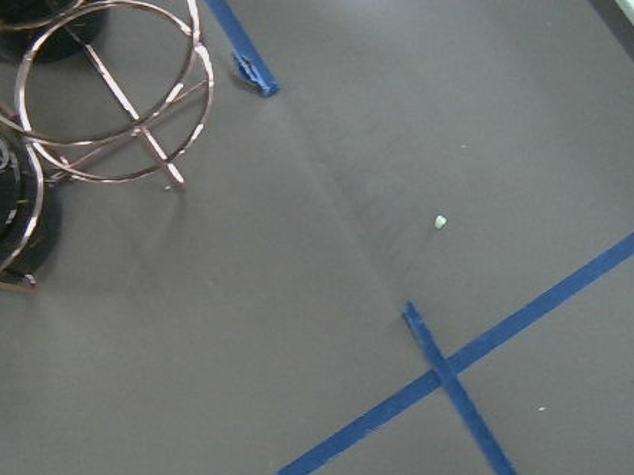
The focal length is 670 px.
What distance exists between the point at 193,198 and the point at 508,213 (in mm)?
172

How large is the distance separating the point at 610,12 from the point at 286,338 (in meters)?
0.270

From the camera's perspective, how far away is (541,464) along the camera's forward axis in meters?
0.347

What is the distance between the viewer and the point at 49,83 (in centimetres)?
36.1

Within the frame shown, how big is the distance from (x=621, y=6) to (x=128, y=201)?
308mm

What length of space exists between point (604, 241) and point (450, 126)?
0.107 meters

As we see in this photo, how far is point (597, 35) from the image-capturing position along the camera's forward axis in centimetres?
38.6

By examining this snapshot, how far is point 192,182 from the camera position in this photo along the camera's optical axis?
1.173 ft

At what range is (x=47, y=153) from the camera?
0.342 m

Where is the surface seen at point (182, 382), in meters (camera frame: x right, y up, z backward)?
(-0.068, -0.073, -0.341)

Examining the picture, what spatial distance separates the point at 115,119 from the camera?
360mm

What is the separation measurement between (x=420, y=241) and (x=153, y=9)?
196 millimetres

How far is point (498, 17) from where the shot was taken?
1.258ft

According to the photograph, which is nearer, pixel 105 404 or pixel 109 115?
pixel 105 404

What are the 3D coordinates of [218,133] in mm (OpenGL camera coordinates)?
(-54, 57, -363)

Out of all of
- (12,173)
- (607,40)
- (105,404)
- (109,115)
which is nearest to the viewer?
(12,173)

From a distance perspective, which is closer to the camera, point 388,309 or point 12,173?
point 12,173

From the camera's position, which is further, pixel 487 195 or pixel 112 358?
pixel 487 195

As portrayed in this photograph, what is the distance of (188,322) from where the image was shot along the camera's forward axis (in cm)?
34.6

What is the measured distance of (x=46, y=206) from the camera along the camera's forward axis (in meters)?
0.343

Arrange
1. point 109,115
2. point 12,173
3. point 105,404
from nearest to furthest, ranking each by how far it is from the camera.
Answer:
point 12,173, point 105,404, point 109,115

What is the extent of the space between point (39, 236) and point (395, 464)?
0.211 m

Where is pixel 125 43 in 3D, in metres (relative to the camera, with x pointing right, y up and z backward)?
(-0.106, 0.107, -0.367)
